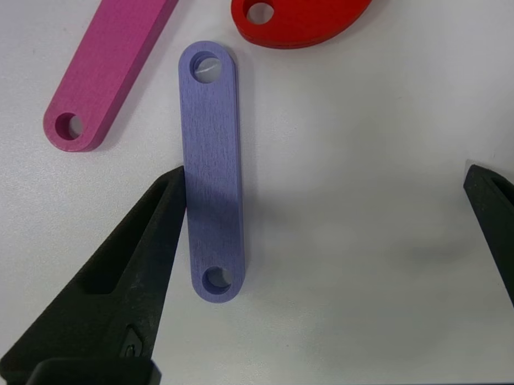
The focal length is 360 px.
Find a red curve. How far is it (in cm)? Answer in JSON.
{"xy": [295, 22], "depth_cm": 11.5}
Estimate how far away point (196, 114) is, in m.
0.12
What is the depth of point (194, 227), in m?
0.12
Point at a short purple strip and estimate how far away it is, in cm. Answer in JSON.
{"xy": [212, 175], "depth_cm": 12.0}
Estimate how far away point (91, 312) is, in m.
0.07
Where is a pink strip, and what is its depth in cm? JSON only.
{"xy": [105, 71], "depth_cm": 11.5}
